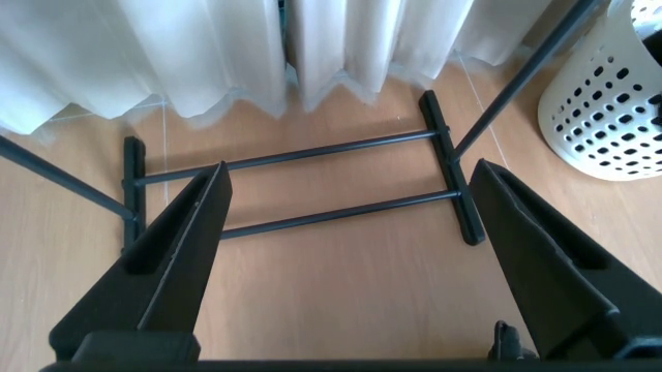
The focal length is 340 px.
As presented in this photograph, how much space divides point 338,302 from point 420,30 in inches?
25.34

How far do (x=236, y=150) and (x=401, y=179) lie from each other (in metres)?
0.413

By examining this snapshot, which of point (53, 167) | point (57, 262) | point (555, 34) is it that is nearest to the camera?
point (555, 34)

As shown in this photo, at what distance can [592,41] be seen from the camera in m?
0.667

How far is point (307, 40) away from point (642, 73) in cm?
60.2

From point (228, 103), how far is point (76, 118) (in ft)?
1.258

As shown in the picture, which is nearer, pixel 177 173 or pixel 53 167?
pixel 53 167

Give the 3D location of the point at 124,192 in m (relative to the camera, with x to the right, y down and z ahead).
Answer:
(-0.454, 0.016, 0.752)

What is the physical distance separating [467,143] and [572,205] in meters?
0.336

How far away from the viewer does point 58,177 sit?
20.87 inches

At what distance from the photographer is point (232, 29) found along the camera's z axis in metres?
0.674

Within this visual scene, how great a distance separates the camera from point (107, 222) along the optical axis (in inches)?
30.28

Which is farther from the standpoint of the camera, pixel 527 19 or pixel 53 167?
pixel 527 19

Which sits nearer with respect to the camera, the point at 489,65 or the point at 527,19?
the point at 527,19

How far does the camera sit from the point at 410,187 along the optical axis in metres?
0.810

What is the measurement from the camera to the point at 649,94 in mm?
586

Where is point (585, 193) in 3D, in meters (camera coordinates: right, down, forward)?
(0.630, 0.020, 0.813)

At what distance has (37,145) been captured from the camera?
0.832m

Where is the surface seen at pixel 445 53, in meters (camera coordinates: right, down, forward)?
(0.286, -0.322, 0.815)

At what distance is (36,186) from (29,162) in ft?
1.399

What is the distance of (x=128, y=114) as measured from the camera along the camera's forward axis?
85.8cm

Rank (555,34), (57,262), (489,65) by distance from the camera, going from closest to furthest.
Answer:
(555,34)
(57,262)
(489,65)

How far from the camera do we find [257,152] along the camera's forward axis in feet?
2.756
